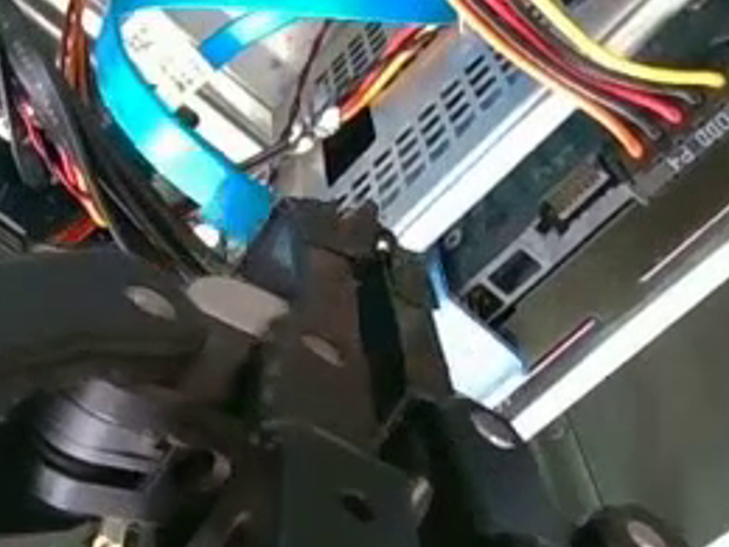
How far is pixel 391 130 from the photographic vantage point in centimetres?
23.6

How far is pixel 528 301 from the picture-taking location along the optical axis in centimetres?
19.6

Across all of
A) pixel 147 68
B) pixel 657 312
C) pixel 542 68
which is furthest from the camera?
pixel 147 68

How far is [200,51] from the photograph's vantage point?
0.885 feet

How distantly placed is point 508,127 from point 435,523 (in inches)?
3.50

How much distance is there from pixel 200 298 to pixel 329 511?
0.037 metres

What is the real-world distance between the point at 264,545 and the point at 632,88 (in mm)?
114

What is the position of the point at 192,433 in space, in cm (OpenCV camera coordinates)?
(-1.7, 1.6, 10.7)

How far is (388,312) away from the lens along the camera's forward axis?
0.142 meters

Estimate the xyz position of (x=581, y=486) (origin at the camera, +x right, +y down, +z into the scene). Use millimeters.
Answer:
(54, 53, 281)

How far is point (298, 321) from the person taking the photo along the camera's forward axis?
12.3 centimetres

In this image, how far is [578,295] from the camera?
196 millimetres

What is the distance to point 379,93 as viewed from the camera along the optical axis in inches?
10.22

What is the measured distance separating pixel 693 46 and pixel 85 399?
121 millimetres

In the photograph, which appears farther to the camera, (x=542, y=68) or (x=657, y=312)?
(x=657, y=312)

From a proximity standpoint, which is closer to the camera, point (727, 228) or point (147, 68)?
point (727, 228)

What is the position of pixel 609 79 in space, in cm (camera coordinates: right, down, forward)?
(3.7, -2.9, 17.5)

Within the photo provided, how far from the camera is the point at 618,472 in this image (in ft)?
0.911

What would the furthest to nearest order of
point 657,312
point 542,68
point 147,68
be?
point 147,68 → point 657,312 → point 542,68

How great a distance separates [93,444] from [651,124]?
4.19 inches

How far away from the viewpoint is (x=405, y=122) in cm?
23.4

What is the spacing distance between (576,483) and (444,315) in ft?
0.360
